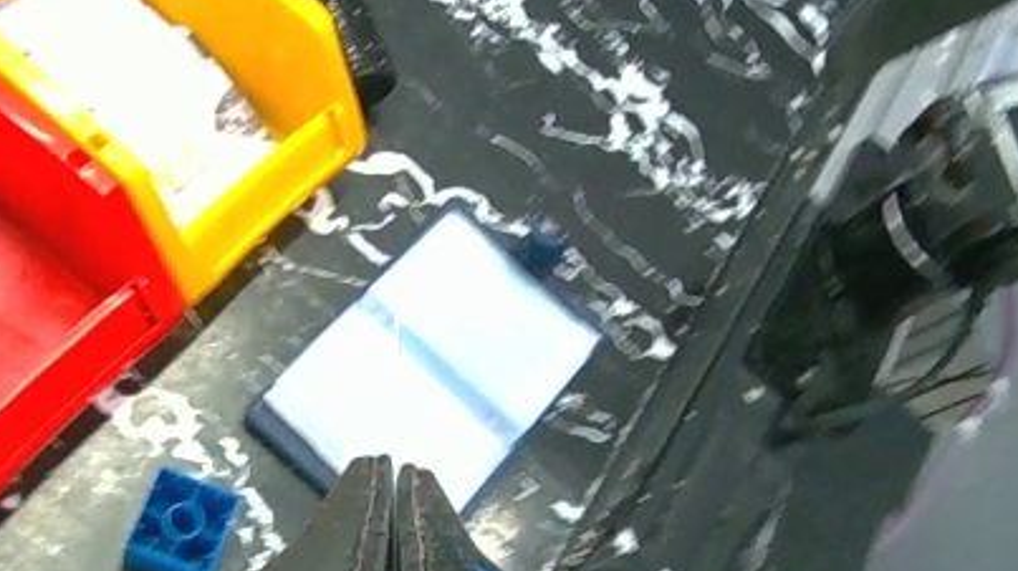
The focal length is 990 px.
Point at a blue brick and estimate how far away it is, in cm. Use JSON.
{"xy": [180, 534], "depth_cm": 36.7}
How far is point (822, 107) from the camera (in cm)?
60.9
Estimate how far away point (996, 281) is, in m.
0.47
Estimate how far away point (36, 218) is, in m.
0.40
